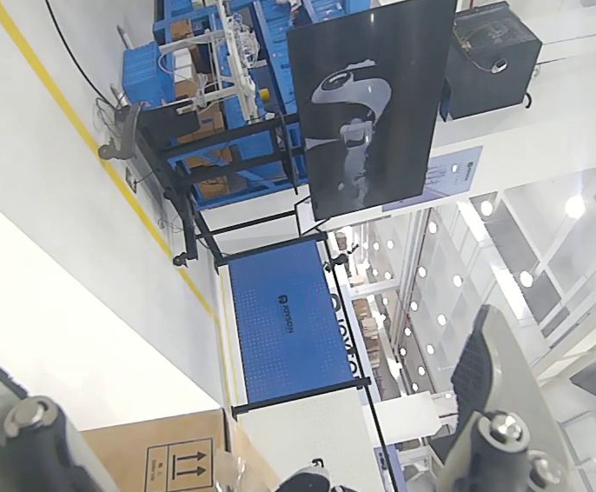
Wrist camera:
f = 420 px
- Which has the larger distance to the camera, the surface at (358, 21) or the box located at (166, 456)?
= surface at (358, 21)
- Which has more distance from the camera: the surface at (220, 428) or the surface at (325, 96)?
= surface at (325, 96)
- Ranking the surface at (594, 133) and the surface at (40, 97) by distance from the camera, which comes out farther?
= surface at (594, 133)
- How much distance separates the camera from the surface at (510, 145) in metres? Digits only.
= 3.59
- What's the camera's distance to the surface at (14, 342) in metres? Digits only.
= 0.31
